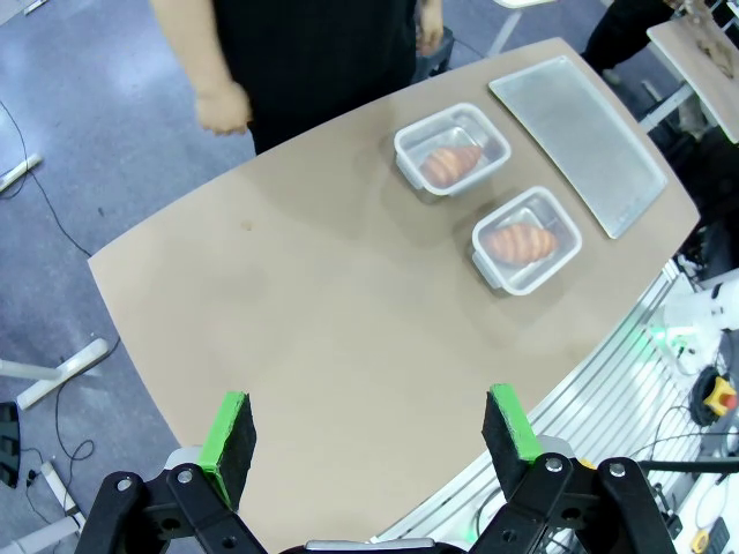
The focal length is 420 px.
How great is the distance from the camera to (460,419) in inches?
23.63

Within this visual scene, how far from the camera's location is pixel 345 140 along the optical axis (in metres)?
0.69

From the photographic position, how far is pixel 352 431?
1.875 feet

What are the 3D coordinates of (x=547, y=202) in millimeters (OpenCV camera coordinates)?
(308, -139, 669)

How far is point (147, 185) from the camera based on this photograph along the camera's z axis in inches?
60.66

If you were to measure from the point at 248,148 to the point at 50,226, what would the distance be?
0.95m

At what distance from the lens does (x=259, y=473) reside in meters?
0.54

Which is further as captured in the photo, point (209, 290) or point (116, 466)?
point (116, 466)

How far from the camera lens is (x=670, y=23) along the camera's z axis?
1.35 metres

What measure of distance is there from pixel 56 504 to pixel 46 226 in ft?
3.79

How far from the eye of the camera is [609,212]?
0.75m

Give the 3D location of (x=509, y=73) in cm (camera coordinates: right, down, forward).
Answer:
(31.2, -46.6, 81.5)

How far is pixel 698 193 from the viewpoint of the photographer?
1.61 metres

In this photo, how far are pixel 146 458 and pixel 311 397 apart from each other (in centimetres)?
110.7

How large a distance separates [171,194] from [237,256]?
1165 mm

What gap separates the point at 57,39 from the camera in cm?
164.4

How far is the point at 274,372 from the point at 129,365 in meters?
1.08

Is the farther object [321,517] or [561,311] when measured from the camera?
[561,311]

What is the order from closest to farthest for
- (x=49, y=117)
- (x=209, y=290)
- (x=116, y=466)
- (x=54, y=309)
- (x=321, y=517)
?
(x=321, y=517), (x=209, y=290), (x=116, y=466), (x=54, y=309), (x=49, y=117)

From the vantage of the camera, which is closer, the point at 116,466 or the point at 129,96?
the point at 116,466

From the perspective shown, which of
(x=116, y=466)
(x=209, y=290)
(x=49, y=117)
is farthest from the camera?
(x=49, y=117)

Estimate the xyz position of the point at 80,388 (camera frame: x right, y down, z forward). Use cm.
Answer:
(-109.2, 39.7, 128.5)

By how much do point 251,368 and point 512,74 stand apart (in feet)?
2.58
